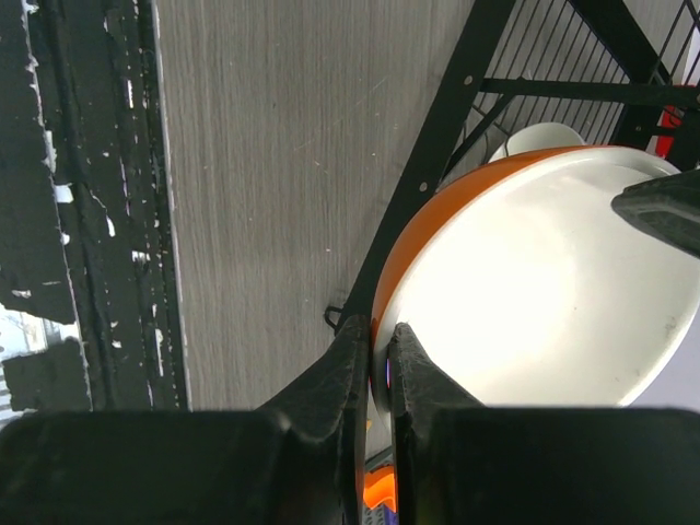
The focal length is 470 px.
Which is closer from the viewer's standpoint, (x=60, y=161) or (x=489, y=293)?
(x=489, y=293)

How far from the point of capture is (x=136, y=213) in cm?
34.5

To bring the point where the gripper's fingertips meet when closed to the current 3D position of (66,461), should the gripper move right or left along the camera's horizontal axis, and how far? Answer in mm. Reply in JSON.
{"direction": "left", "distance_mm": 28}

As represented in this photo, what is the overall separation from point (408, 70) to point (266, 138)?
0.480ft

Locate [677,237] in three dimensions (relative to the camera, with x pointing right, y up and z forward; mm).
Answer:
(91, 7, 124)

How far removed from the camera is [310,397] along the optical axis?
0.268 ft

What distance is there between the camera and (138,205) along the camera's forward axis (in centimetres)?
34.4

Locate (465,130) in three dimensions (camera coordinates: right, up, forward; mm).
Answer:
(107, 122, 432)

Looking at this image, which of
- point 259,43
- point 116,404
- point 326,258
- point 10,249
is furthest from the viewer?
point 326,258

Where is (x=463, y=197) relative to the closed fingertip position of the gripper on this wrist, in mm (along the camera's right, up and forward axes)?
(20, 37, -28)

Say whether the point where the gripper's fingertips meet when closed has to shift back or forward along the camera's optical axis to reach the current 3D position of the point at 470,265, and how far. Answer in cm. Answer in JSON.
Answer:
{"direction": "forward", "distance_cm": 1.9}

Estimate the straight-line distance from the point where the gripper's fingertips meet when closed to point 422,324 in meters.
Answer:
0.02

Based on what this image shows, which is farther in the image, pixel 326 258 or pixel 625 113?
pixel 625 113

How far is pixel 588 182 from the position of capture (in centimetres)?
14.1

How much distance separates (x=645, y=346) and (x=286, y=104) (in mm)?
305

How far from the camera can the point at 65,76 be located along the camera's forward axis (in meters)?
0.30

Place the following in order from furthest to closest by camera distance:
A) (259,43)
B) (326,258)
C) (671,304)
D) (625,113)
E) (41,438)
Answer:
(625,113), (326,258), (259,43), (671,304), (41,438)

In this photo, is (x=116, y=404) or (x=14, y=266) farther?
(x=116, y=404)

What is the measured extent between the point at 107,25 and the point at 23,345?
0.705 ft

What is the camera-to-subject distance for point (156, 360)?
0.38 meters

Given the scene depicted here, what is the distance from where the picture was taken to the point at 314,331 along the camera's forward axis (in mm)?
451

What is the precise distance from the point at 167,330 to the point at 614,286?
12.72 inches

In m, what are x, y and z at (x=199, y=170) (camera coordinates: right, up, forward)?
(-0.110, 0.068, 0.358)

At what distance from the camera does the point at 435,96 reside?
411 mm

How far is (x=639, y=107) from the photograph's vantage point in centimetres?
53.8

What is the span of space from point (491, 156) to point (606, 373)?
1.140ft

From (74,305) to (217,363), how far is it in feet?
0.39
